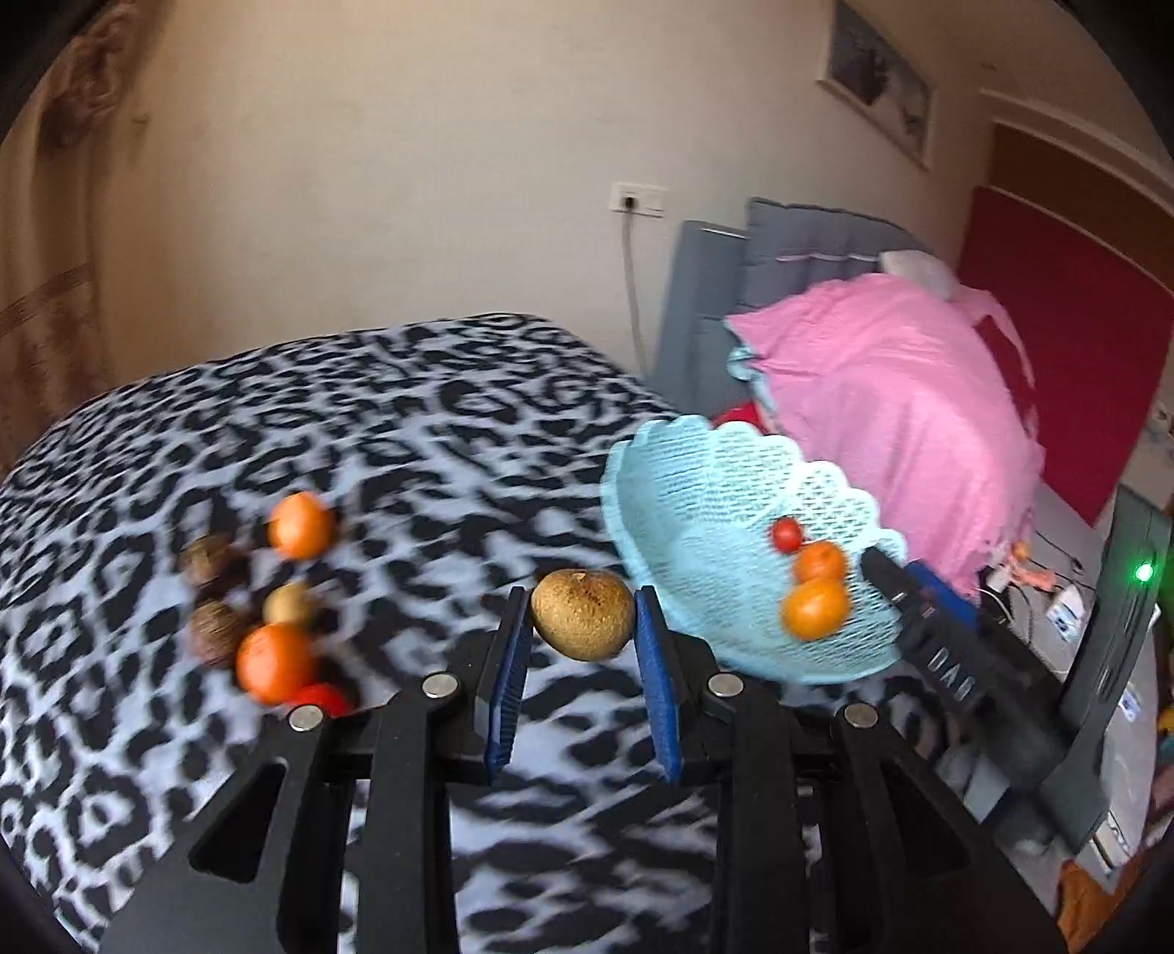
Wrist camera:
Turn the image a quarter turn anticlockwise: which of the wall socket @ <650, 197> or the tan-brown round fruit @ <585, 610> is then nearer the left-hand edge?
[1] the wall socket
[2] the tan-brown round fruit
1
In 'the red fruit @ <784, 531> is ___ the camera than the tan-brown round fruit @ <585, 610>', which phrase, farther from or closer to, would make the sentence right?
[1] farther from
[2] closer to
1
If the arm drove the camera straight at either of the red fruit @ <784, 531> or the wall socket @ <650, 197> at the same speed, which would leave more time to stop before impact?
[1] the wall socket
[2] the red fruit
1
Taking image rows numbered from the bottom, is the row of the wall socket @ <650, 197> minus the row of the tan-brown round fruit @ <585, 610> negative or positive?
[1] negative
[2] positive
2
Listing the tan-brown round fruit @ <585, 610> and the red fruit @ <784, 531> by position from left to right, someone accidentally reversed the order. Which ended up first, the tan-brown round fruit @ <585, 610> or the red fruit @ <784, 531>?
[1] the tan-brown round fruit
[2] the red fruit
2
